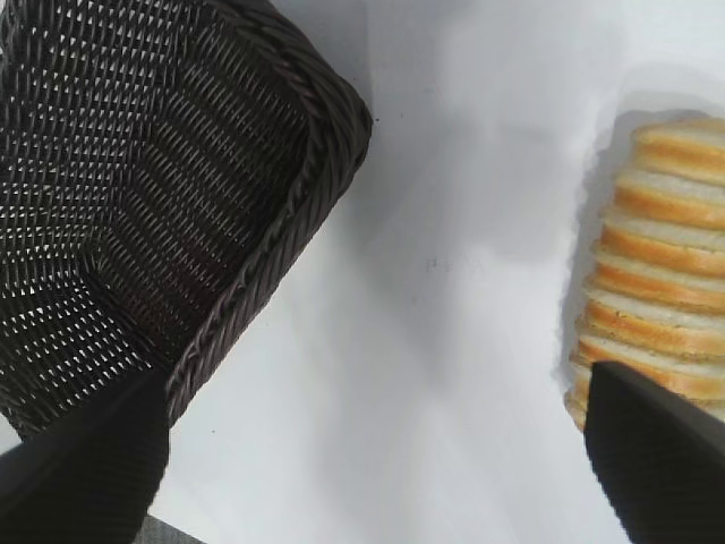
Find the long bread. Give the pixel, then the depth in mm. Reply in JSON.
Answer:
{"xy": [664, 265], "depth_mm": 266}

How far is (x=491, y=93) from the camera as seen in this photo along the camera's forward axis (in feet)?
1.08

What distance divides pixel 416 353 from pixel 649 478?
26.8 centimetres

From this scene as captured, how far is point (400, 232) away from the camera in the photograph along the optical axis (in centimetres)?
36.2

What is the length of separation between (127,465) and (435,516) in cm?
30.8

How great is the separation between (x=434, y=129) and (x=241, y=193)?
0.457ft

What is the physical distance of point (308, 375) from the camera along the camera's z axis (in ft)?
1.32

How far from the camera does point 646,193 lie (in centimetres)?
27.0

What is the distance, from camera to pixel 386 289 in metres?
0.37

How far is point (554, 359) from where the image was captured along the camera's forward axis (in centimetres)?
32.8

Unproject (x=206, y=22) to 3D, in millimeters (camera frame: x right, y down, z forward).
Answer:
(-107, -160, 395)

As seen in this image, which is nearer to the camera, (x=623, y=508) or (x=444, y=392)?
(x=623, y=508)

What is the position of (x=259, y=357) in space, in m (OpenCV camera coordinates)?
(-0.077, 0.071, 0.421)

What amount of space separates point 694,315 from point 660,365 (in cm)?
2.7

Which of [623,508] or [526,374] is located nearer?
[623,508]

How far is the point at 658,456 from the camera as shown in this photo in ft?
0.32

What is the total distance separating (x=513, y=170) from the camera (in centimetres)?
32.8
